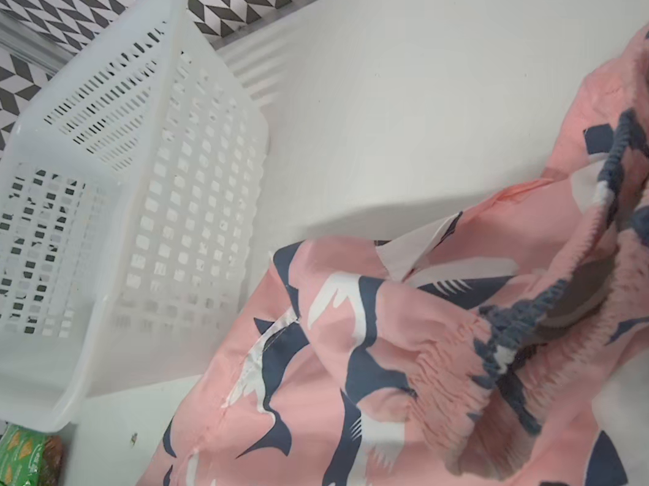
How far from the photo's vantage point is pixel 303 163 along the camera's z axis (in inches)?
12.79

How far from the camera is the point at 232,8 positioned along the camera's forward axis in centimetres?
43.9

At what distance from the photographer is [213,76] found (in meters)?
0.30

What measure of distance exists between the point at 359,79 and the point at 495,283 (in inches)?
8.01

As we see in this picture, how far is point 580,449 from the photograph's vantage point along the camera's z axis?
14.5 cm

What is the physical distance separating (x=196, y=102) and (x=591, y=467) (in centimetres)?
28.5

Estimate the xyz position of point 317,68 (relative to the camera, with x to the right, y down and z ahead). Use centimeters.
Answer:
(-0.4, -13.6, 35.1)

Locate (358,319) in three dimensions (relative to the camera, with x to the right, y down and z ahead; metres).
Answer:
(0.015, 0.029, 0.166)

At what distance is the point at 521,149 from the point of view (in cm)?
21.5

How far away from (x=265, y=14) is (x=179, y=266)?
282mm

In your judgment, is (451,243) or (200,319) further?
(200,319)

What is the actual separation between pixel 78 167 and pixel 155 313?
34.0 centimetres

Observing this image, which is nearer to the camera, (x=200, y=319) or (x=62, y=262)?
(x=200, y=319)

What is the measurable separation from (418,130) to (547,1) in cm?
9.7

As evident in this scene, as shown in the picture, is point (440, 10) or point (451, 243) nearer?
point (451, 243)

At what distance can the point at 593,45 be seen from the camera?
207mm

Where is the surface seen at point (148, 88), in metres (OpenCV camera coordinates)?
(-0.163, -0.135, 0.406)

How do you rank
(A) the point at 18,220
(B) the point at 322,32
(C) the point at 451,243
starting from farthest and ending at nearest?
1. (A) the point at 18,220
2. (B) the point at 322,32
3. (C) the point at 451,243

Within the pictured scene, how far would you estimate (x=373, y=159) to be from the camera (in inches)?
11.07

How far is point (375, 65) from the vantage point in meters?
0.31

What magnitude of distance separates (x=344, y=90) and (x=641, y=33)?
0.657 ft

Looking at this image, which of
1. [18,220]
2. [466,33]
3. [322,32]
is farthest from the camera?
[18,220]

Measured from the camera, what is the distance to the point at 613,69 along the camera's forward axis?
0.17 m
